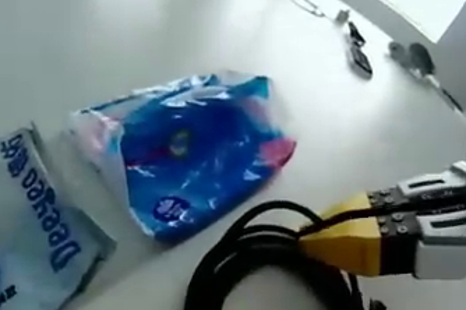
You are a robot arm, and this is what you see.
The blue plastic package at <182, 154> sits 17 cm from the camera.
